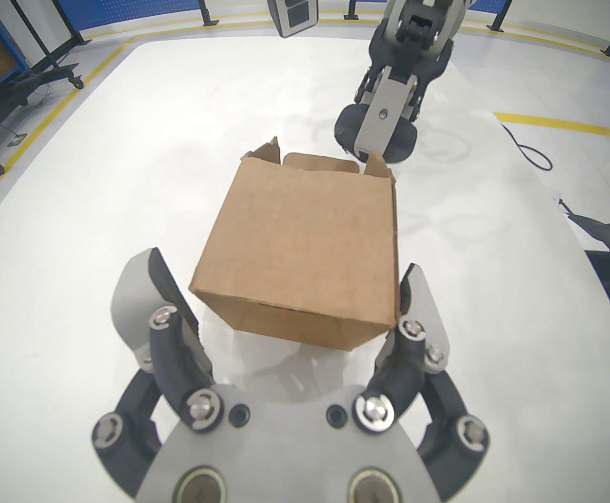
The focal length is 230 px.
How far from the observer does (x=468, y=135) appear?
0.274 m

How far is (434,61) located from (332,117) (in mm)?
167

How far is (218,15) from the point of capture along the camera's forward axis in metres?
2.127

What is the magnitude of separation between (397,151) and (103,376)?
258 millimetres

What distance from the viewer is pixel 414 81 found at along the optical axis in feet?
0.442

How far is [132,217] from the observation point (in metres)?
0.211

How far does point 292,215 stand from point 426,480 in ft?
0.321

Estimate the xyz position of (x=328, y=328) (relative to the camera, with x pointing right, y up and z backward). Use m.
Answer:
(0.017, -0.034, -0.106)

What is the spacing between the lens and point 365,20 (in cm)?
209.2

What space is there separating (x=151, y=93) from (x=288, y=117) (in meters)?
0.214

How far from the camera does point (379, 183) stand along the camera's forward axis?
120mm

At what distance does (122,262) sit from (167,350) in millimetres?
157

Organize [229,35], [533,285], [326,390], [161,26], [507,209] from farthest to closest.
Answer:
1. [161,26]
2. [229,35]
3. [507,209]
4. [533,285]
5. [326,390]

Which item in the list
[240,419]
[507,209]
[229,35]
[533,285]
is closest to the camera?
[240,419]

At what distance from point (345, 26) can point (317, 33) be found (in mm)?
318

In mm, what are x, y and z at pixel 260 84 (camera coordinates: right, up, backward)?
(-45, 253, -328)

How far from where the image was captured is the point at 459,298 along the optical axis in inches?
6.80

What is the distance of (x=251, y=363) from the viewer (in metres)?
0.152

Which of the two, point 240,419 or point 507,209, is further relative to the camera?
point 507,209

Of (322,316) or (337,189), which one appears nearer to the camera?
(322,316)

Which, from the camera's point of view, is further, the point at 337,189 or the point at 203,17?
the point at 203,17

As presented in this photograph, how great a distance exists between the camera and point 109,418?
6.3 cm

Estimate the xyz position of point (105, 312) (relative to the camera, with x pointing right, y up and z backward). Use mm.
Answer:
(-142, -44, -167)
